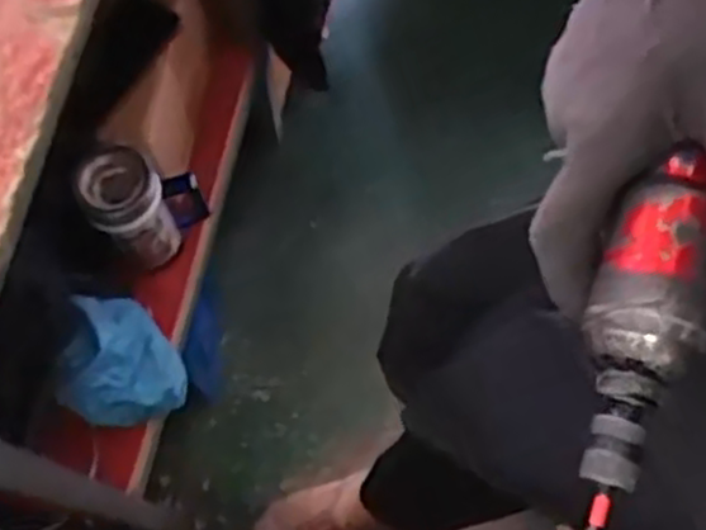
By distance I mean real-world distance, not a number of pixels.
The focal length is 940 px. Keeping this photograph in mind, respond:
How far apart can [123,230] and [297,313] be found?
47.2 cm

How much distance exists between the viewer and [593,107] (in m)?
0.315

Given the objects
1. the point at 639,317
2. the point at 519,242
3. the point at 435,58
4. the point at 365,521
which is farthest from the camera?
the point at 435,58

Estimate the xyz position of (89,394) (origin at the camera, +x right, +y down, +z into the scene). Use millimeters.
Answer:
(-267, 132, 950)

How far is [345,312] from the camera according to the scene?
55.24 inches

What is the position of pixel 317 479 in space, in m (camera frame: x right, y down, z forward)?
(-0.047, 0.283, 1.240)

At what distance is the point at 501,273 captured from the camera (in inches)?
21.54

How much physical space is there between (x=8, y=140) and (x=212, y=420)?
794 mm

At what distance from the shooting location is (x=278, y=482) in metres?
1.302

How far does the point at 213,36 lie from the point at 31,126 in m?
0.552

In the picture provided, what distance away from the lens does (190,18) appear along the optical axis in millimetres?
1037

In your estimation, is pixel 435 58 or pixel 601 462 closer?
pixel 601 462

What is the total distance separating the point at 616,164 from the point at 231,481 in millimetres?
1060

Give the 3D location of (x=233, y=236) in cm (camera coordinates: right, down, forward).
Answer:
(-17.0, -4.1, 134.4)

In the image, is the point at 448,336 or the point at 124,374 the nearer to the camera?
the point at 448,336

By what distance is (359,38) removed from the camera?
4.397 feet

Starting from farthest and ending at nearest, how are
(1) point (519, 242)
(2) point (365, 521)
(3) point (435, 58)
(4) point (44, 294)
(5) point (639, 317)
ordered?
(3) point (435, 58) > (2) point (365, 521) > (4) point (44, 294) > (1) point (519, 242) > (5) point (639, 317)

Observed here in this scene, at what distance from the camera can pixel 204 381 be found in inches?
51.43

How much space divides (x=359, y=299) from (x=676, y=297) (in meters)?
1.107

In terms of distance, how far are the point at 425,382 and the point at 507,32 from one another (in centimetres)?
87.1

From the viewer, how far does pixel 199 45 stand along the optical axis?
1066mm

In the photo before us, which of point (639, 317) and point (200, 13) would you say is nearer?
point (639, 317)

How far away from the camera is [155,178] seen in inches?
37.12
